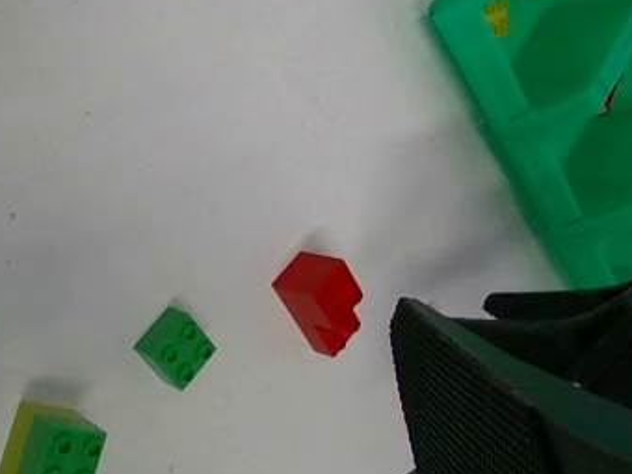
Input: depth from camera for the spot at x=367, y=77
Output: Approx. 49.5 centimetres.
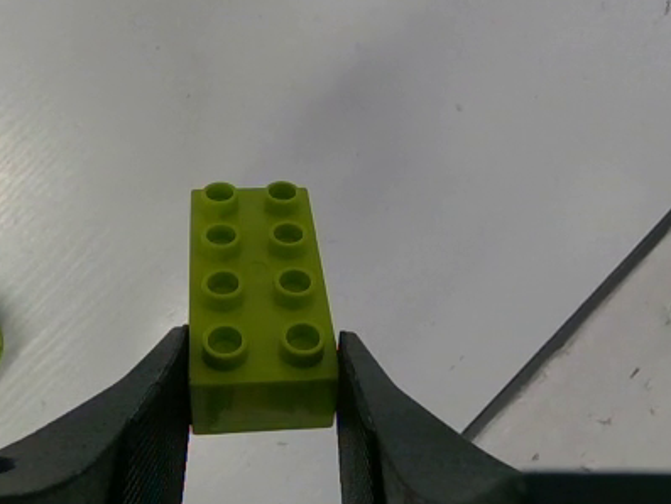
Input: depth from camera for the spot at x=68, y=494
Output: Approx. 3.9 centimetres.
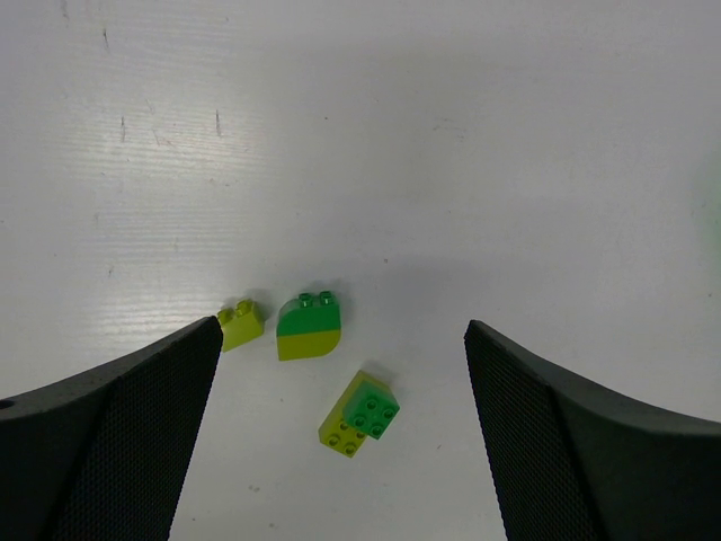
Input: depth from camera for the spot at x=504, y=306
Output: Approx. 37.9 centimetres.
